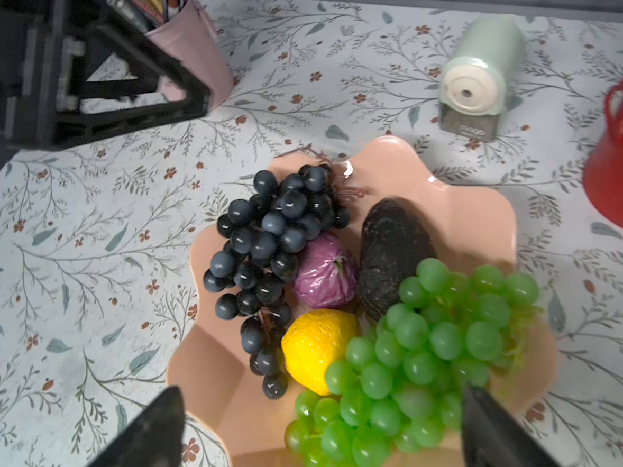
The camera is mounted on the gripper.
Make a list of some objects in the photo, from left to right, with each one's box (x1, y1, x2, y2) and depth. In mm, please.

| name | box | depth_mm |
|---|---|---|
| yellow lemon | [281, 309, 359, 396] | 239 |
| purple onion | [294, 232, 358, 309] | 262 |
| dark avocado | [358, 198, 436, 321] | 256 |
| pale green pencil sharpener | [438, 15, 526, 141] | 296 |

